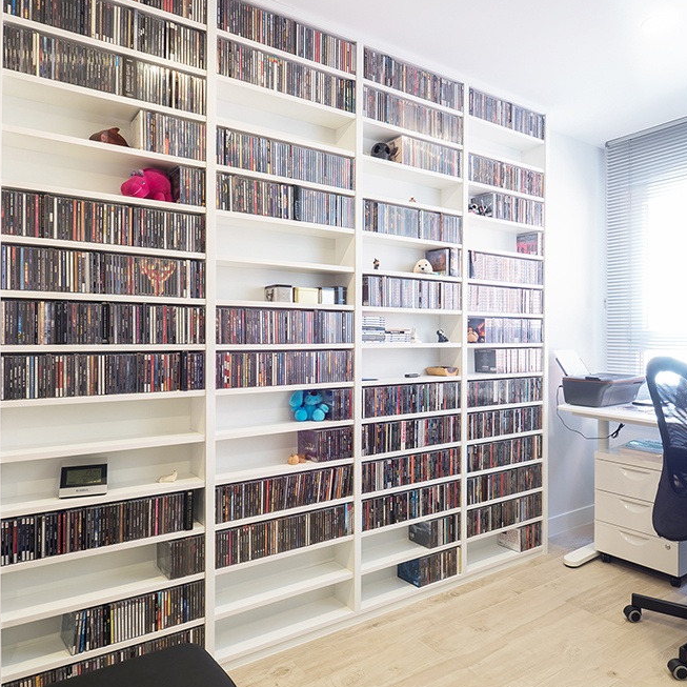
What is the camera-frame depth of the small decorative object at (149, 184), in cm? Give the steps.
Opposite edges: (120, 185), (171, 192)
Actual span parallel to the image plane ≈ 17.4 cm
Span in pixels = √((171 − 120)² + (192 − 185)²) = 51 px
Focal length ≈ 510 px
Depth = focal length × actual span ÷ span in pixels = 510 × 17.4 ÷ 51 = 174.0 cm
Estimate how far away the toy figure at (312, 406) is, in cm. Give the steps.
Opposite edges: (289, 403), (330, 403)
Actual span parallel to the image plane ≈ 17.3 cm
Span in pixels = 330 − 289 = 41 px
Depth = focal length × actual span ÷ span in pixels = 510 × 17.3 ÷ 41 = 215.2 cm
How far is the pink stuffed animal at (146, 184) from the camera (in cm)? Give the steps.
Opposite edges: (120, 186), (171, 193)
Actual span parallel to the image plane ≈ 17.5 cm
Span in pixels = √((171 − 120)² + (193 − 186)²) = 51 px
Depth = focal length × actual span ÷ span in pixels = 510 × 17.5 ÷ 51 = 175.0 cm
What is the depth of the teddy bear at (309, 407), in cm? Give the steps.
Opposite edges: (289, 404), (329, 404)
Actual span parallel to the image plane ≈ 16.6 cm
Span in pixels = 329 − 289 = 40 px
Depth = focal length × actual span ÷ span in pixels = 510 × 16.6 ÷ 40 = 211.7 cm
